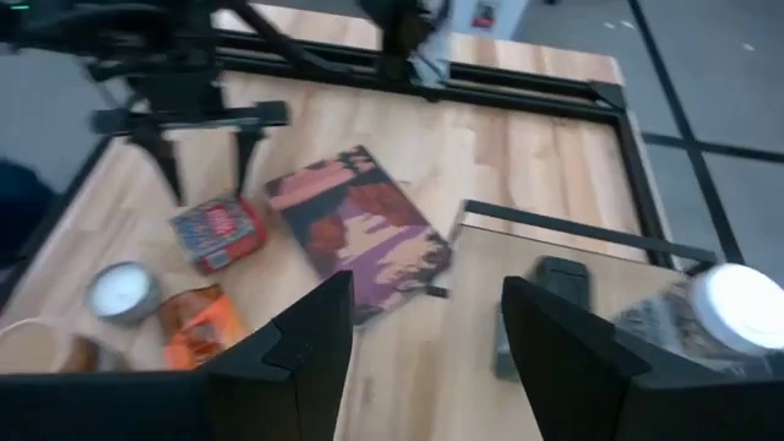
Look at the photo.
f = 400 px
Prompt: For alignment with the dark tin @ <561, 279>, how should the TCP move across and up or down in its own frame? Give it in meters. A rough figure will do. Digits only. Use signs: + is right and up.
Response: [0.08, -0.05]

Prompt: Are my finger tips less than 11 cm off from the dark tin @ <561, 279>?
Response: No

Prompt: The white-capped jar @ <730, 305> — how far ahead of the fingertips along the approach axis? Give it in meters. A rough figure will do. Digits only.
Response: 0.07

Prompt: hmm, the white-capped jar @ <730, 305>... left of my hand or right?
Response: right

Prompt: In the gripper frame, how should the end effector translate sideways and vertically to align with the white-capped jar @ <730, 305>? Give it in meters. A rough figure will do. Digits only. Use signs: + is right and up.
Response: [0.16, -0.05]

